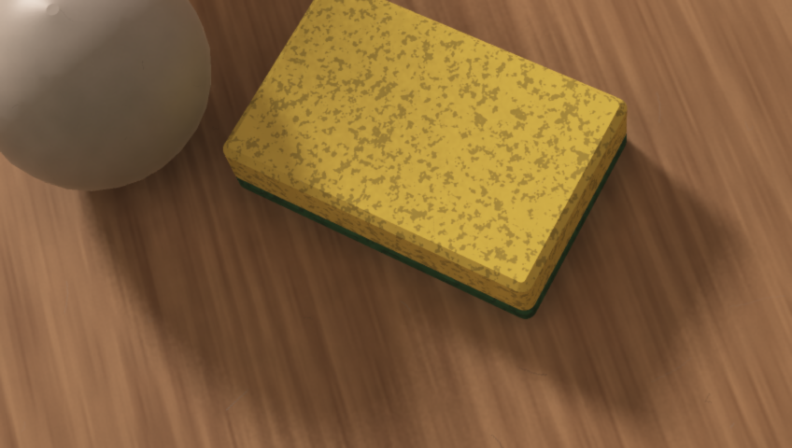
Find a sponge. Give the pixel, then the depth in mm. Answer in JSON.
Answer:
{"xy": [430, 147], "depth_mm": 451}

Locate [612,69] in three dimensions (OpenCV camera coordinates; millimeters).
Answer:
(62, -44, 480)

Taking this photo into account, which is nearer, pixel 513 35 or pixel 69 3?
pixel 69 3

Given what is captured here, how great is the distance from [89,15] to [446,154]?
0.101 m

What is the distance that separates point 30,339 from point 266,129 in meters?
0.090

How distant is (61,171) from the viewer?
44.5cm

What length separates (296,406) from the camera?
452mm

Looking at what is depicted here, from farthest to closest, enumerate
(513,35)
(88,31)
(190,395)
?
(513,35) → (190,395) → (88,31)

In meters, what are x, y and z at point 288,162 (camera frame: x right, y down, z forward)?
(-0.029, -0.017, 0.454)

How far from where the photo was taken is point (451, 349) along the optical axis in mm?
453

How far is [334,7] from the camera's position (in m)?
0.471

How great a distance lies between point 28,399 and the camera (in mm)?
462

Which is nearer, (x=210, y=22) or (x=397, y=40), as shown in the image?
(x=397, y=40)

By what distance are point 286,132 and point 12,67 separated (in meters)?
0.075

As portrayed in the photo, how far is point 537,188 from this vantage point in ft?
1.451

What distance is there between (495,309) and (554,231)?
32 millimetres

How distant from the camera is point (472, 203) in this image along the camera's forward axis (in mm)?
443

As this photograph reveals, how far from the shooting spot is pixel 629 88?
18.78 inches
